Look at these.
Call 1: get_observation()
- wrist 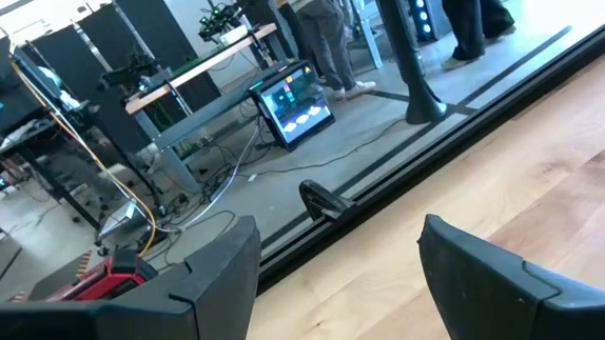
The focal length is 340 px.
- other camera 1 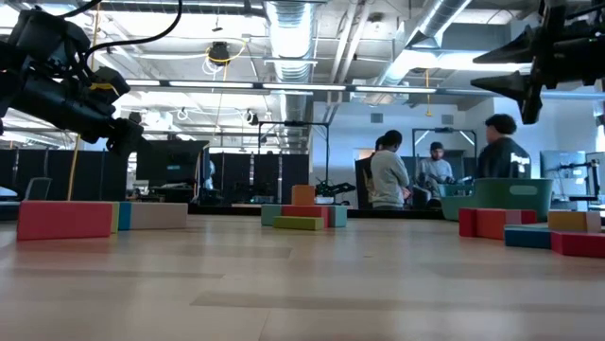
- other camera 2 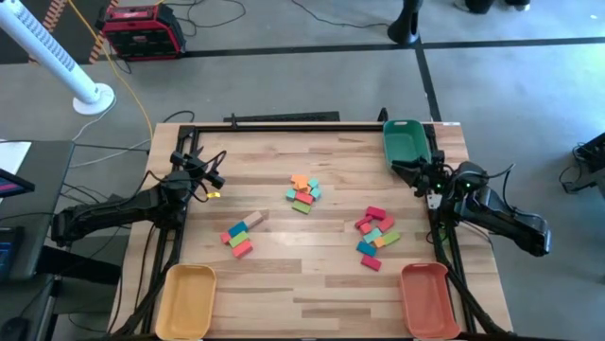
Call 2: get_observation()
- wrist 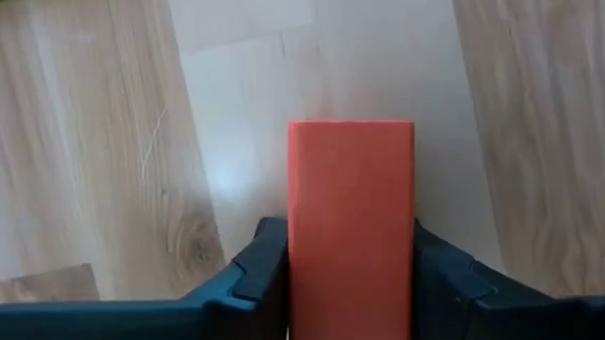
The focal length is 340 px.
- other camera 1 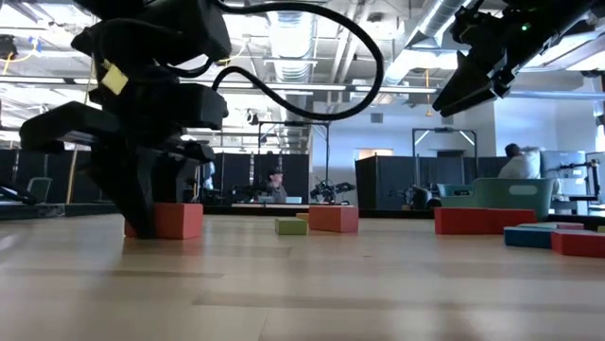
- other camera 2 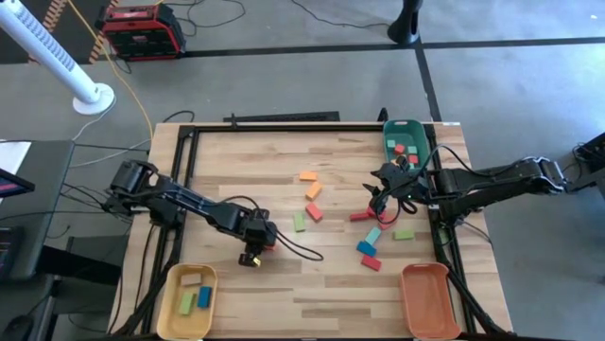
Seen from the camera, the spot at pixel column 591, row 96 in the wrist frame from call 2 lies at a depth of 0.10 metres.
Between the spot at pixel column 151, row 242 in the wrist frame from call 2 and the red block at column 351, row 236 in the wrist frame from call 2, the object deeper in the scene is the spot at pixel column 151, row 242 in the wrist frame from call 2.
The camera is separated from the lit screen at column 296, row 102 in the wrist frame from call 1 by 2.61 metres.
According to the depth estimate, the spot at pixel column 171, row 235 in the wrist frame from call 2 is 0.11 metres from the camera.
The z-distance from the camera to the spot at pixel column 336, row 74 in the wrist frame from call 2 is 0.11 metres.
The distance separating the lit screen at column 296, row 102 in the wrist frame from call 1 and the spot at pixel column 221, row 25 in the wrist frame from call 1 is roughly 0.74 metres.
